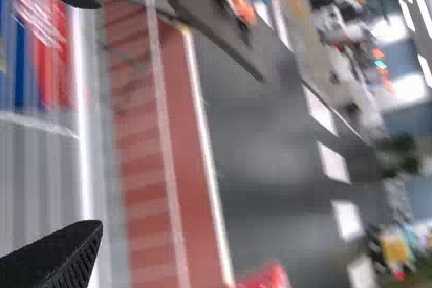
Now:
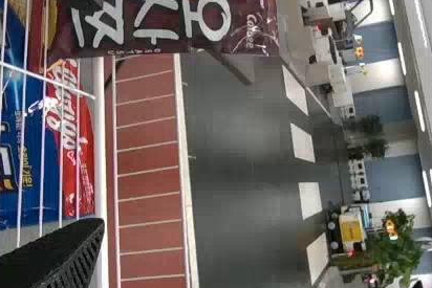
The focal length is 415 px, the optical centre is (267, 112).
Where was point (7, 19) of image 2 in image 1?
out of view
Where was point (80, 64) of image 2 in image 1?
out of view
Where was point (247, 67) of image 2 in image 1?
[261, 65]
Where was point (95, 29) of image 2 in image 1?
out of view
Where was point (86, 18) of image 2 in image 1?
out of view
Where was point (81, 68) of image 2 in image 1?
out of view
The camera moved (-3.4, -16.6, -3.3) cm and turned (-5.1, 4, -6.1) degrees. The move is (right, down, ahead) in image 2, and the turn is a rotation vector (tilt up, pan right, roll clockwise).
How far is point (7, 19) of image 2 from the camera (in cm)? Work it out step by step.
Same point in image 1: out of view, so can't triangulate
Depth by eye ≈ 39.5 cm
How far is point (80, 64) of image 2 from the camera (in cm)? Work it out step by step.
Same point in image 1: out of view, so can't triangulate
Depth by eye ≈ 46.0 cm
